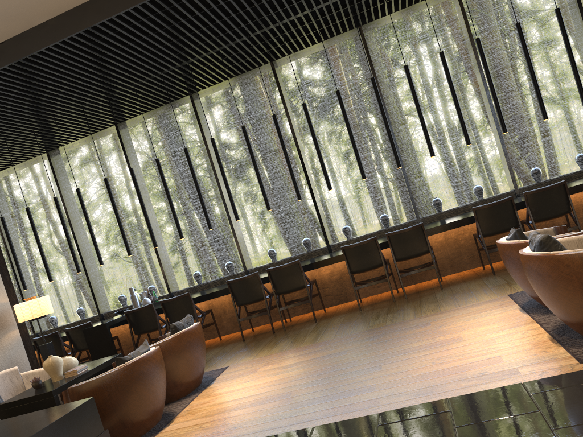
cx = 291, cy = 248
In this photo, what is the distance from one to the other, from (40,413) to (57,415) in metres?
0.31

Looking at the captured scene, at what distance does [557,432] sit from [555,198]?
4.22 m

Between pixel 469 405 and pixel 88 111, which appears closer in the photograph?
pixel 469 405

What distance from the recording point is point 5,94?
649cm

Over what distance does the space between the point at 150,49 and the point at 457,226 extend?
15.1 feet

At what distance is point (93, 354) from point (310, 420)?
4.63 m

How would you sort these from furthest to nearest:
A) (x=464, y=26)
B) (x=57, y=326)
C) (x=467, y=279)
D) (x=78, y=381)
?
(x=57, y=326) → (x=464, y=26) → (x=467, y=279) → (x=78, y=381)

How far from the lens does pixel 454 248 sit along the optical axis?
6.72 metres

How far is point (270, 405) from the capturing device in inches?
145

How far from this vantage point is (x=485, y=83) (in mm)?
7549

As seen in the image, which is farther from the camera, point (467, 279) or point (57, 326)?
point (57, 326)

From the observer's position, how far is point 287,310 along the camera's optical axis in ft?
22.9

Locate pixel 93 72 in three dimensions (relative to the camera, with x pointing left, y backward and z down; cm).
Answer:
(263, -669, -233)

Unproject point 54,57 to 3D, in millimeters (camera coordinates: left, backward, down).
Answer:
(2791, -5933, -2245)

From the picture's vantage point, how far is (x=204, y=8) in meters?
5.80

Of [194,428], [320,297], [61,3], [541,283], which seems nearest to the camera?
[541,283]

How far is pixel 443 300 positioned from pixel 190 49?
15.3 ft

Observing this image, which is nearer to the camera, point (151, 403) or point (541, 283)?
point (541, 283)

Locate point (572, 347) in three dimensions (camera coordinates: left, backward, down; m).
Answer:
(-1.68, -3.02, 0.60)

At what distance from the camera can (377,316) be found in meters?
5.61

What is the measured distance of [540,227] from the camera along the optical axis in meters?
6.47

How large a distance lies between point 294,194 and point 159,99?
9.14 feet

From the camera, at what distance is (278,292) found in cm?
656
